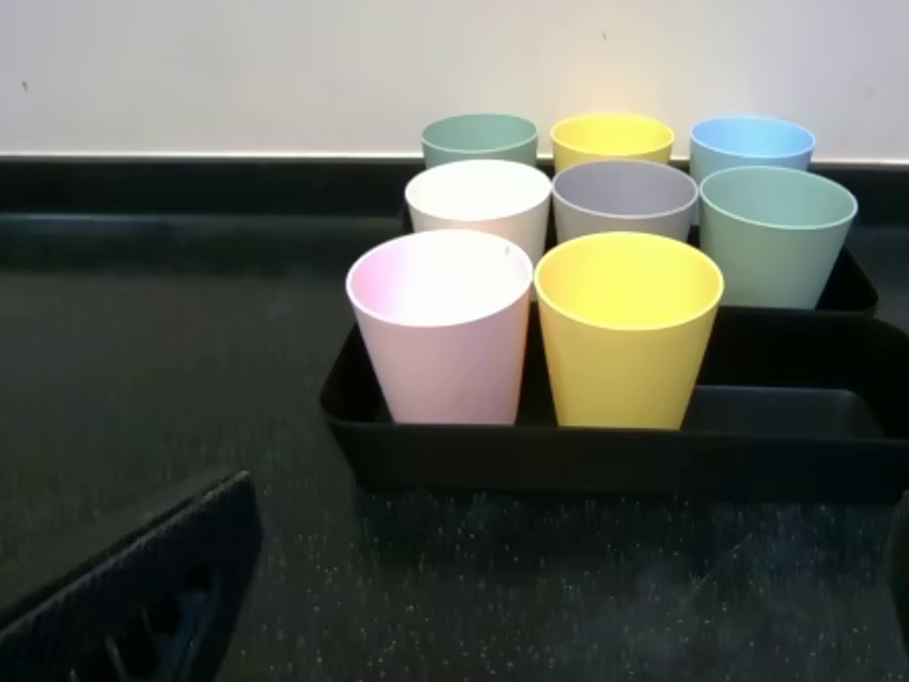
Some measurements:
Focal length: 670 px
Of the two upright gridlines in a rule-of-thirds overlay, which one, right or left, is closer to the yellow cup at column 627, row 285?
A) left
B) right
B) right
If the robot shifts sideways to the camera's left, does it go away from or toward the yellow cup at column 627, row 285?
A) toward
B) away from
B) away from
